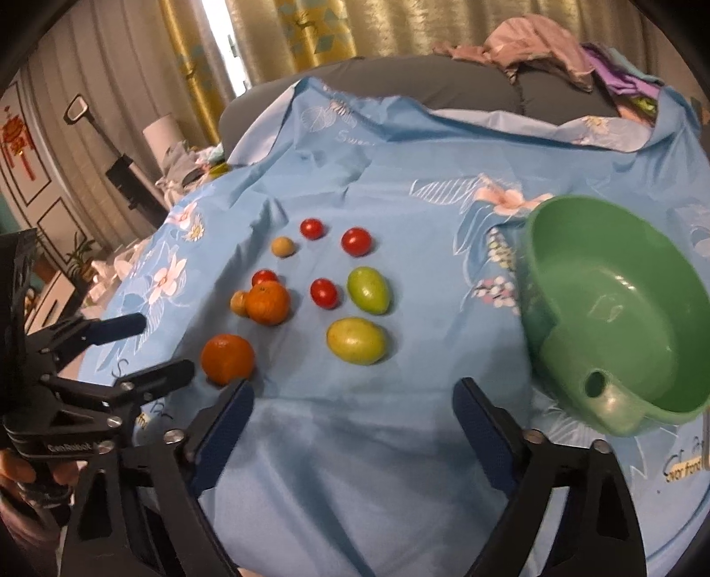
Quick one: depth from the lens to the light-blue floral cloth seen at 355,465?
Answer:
roughly 14.7 cm
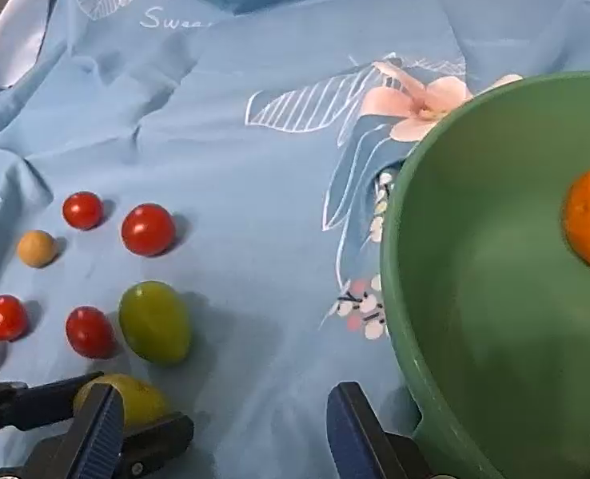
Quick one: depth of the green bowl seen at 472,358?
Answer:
roughly 18.6 cm
